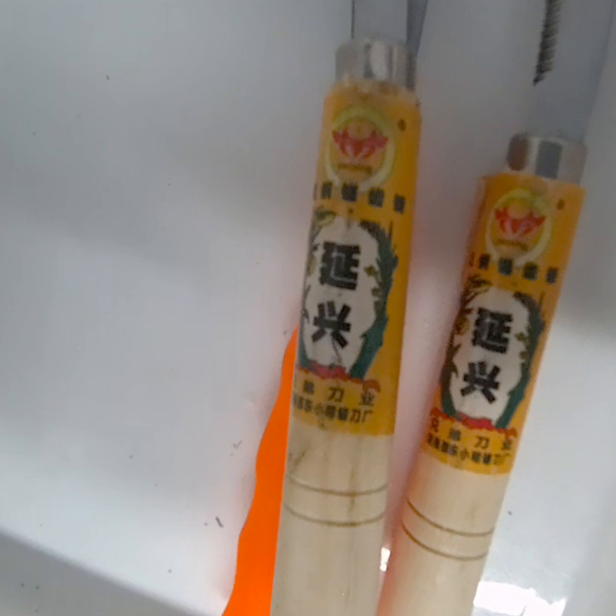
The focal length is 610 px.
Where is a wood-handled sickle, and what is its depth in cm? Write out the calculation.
Location: (530, 199)
Edge pixels: (467, 246), (567, 267)
Span in pixels = √((567 − 467)² + (267 − 246)²) = 102 px
Actual span ≈ 2.3 cm
Distance from the camera = focal length × actual span / span in pixels = 610 × 2.3 / 102 = 13.8 cm
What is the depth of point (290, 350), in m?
0.16
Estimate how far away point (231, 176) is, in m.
0.15
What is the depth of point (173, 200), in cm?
15.9
